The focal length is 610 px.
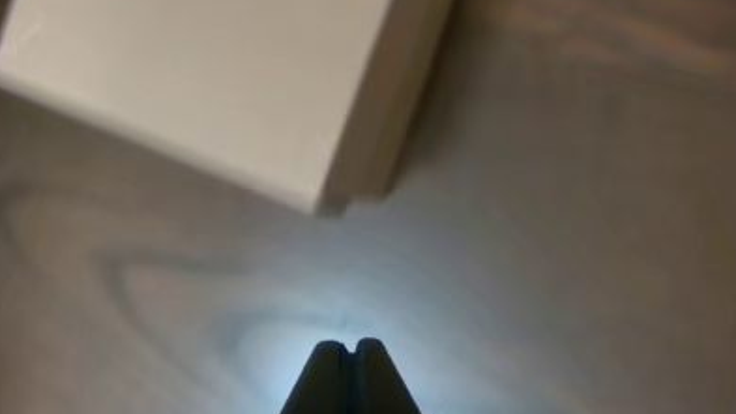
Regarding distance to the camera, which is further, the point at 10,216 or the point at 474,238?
the point at 10,216

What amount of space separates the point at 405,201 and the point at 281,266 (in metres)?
0.085

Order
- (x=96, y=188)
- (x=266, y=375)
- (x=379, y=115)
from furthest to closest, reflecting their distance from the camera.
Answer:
(x=96, y=188) > (x=266, y=375) > (x=379, y=115)

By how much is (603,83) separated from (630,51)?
0.067 feet

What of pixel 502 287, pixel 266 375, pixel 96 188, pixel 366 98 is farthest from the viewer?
pixel 96 188

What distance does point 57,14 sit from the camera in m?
0.290

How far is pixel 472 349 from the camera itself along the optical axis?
1.093 feet

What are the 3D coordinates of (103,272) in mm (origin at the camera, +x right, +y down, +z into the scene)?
(-177, 44, 403)

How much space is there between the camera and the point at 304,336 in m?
0.360

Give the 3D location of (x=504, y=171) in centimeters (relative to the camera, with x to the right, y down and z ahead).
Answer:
(7.3, -2.0, 32.9)

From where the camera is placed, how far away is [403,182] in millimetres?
345

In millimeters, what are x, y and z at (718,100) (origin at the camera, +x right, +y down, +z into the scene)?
(171, -53, 301)

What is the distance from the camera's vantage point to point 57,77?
289 mm

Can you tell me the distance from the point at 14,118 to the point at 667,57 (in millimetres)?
427

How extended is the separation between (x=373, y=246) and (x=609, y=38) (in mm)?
168

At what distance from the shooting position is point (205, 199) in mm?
381

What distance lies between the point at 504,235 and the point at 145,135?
0.622ft

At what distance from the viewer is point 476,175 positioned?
0.333 m

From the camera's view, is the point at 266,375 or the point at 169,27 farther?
the point at 266,375

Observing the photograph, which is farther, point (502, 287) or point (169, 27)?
point (502, 287)

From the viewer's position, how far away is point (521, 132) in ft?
1.073

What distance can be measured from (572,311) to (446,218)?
79mm

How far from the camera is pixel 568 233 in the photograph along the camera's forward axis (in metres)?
0.320
